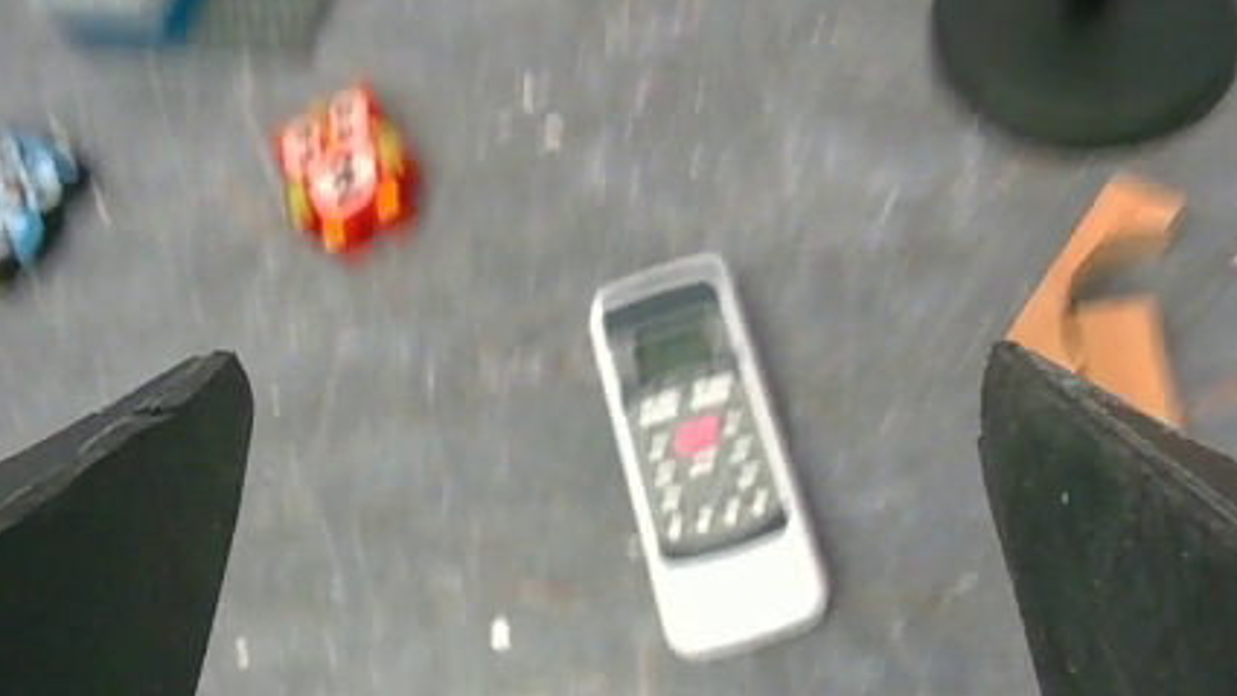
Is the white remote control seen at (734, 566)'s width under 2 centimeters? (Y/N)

N

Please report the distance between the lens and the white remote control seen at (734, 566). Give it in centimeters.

41.4 centimeters

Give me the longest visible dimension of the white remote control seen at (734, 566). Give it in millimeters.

140 millimeters

